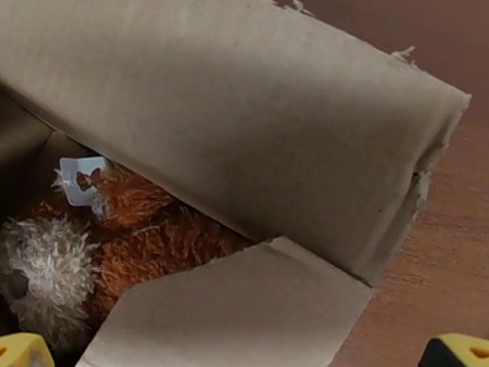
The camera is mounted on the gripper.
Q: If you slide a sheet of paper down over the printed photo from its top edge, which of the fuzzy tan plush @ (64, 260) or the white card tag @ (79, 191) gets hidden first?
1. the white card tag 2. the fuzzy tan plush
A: 1. the white card tag
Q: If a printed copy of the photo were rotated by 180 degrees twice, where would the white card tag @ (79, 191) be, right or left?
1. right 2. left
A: 2. left
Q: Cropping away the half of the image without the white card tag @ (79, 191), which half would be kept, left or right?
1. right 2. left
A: 2. left
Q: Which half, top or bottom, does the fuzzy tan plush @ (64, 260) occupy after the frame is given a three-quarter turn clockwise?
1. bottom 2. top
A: 1. bottom
